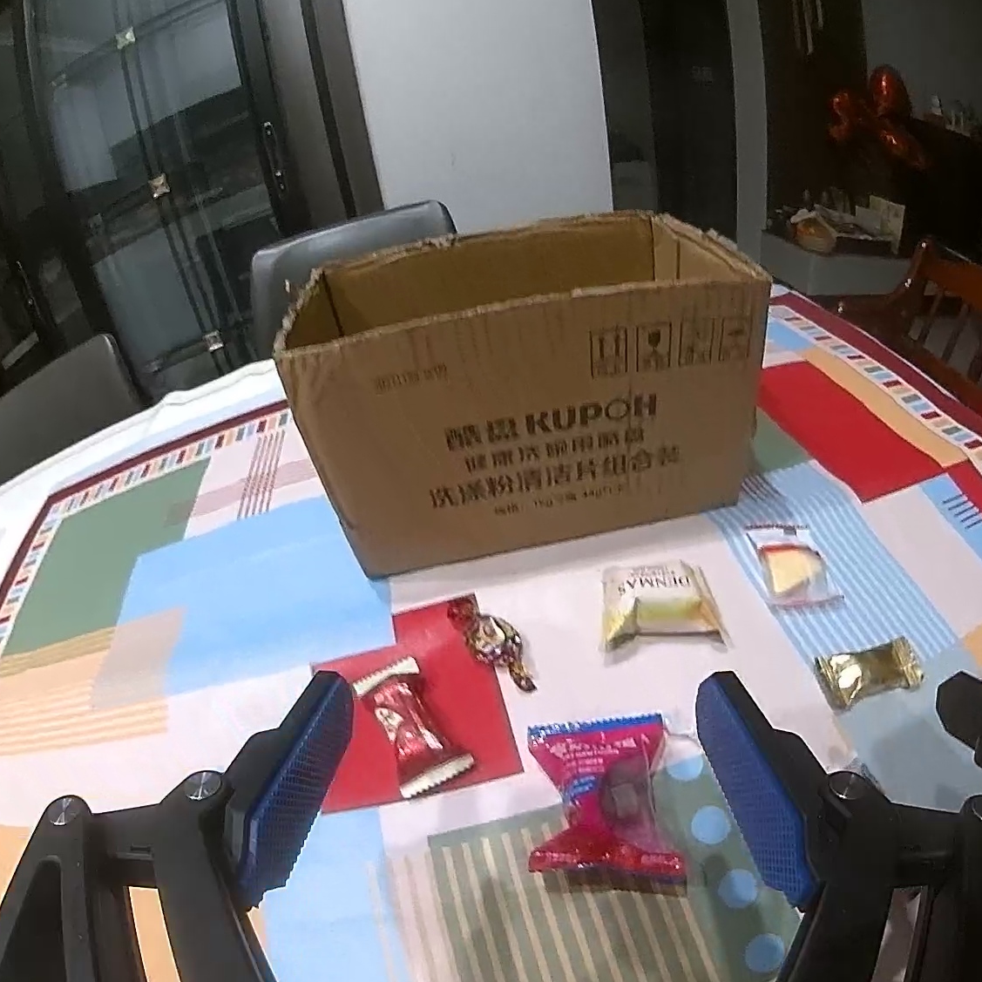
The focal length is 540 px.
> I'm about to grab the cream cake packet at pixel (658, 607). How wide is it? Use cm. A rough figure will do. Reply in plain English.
The cream cake packet at pixel (658, 607) is approximately 4 cm in width.
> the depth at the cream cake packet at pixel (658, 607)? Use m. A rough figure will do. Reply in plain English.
From where the picture was taken, the cream cake packet at pixel (658, 607) is about 0.24 m away.
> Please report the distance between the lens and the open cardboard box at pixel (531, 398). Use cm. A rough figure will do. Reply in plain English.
The open cardboard box at pixel (531, 398) is at a depth of 24 cm.
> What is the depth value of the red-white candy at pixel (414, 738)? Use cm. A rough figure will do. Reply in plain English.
The estimated depth of the red-white candy at pixel (414, 738) from the camera is 22 cm.
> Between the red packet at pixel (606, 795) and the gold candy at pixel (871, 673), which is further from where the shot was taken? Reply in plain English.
Between the gold candy at pixel (871, 673) and the red packet at pixel (606, 795), the one lying at greater depth is the gold candy.
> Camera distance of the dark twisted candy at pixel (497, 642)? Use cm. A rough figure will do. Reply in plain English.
The dark twisted candy at pixel (497, 642) appears at a camera distance of 25 cm.
